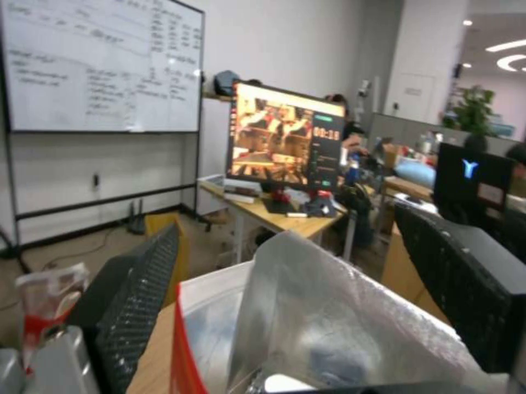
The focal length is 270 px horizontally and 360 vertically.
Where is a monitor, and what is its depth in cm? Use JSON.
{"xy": [285, 134], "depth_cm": 134.6}
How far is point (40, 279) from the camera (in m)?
1.39
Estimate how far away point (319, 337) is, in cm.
33.6
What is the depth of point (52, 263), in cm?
207.7
